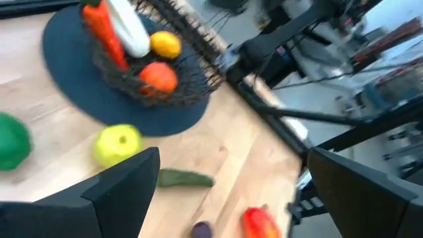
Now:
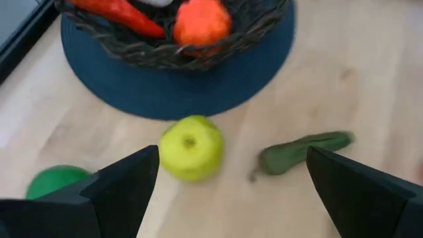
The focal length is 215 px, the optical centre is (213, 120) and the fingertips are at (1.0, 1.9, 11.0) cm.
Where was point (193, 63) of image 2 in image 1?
[145, 97]
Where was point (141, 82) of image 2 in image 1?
[95, 90]
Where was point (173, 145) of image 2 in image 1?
[112, 137]
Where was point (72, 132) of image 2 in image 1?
[16, 95]
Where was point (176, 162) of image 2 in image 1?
[109, 148]
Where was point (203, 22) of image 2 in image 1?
[162, 78]
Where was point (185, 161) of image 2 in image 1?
[115, 149]
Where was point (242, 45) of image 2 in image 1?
[177, 102]
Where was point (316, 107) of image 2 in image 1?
[200, 158]
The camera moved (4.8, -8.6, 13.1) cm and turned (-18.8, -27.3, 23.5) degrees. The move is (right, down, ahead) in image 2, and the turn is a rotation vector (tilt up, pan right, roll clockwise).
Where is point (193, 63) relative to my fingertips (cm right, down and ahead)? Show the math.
Match in image 1: (145, 97)
Lens distortion: small
Without the rotation = (145, 97) rotated by (18.8, 27.3, -23.5) degrees = (228, 34)
Parallax in x = 228 - 193 = 35 px
Pixels from centre = 228 - 213 = 15 px
Depth = (focal length * move right - pixels from centre * move ahead) / parallax = (215 * 4.8 - 15 * 13.1) / 35 = (1032 - 196.5) / 35 = 835.5 / 35 = 23.9 cm
Right of the camera = (x - centre x) * depth / focal length = (193 - 213) * 23.9 / 215 = -2.2 cm
Down from the camera = (y - centre y) * depth / focal length = (63 - 120) * 23.9 / 215 = -6.3 cm
Offset = (right, down, depth) - fingertips = (-2.2, -6.3, 23.9) - (1.0, 1.9, 11.0) = (-3.2, -8.2, 12.9) cm
Is that point where the fingertips would close? no
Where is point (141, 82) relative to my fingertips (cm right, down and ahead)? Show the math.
Match in image 1: (95, 90)
Lens distortion: small
Without the rotation = (95, 90) rotated by (18.8, 27.3, -23.5) degrees = (186, 51)
Parallax in x = 186 - 141 = 45 px
Pixels from centre = 186 - 213 = -27 px
Depth = (focal length * move right - pixels from centre * move ahead) / parallax = (215 * 4.8 - (-27) * 13.1) / 45 = (1032 - (-353.7)) / 45 = 1385.7 / 45 = 30.8 cm
Right of the camera ~ -10.3 cm
Down from the camera ~ -5.6 cm
Offset = (right, down, depth) - fingertips = (-10.3, -5.6, 30.8) - (1.0, 1.9, 11.0) = (-11.3, -7.5, 19.8) cm
Is that point where the fingertips would close? no
